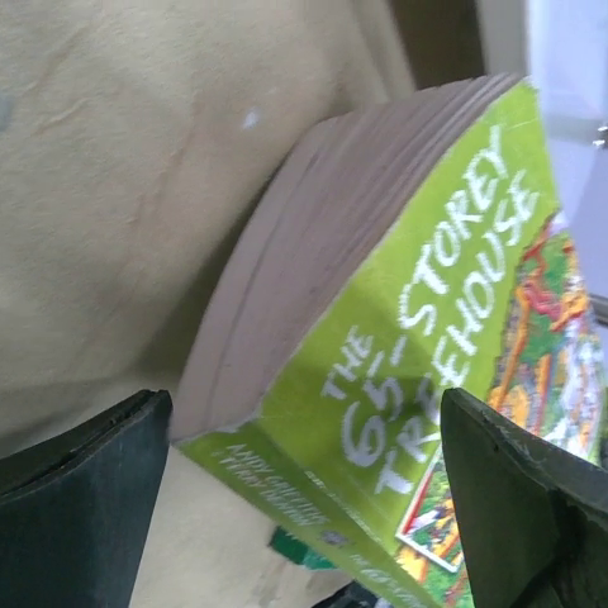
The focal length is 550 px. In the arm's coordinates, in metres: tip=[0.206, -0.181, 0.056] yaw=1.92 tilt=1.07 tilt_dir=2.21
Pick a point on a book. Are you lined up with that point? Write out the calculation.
Book: at (400, 290)
Where the gripper would land if lowered vertically: (303, 401)
Offset right in the picture ≈ 0.021 m
Offset up in the picture ≈ 0.029 m
Picture right, in the arm's axes = (cos(yaw), sin(yaw)) = (cos(1.92), sin(1.92)) = (-0.342, 0.940)
Picture up, in the arm's axes = (-sin(yaw), cos(yaw)) = (-0.940, -0.342)
Move = offset right × picture right + offset up × picture up = 0.021 × (-0.342, 0.940) + 0.029 × (-0.940, -0.342) = (-0.034, 0.010) m
Target = tip + move = (0.206, -0.181) + (-0.034, 0.010) = (0.172, -0.171) m
Length of the move = √((-0.034)² + 0.010²) = 0.035 m
Lined up (within 0.02 m)? 0.035 ≥ 0.02, so no
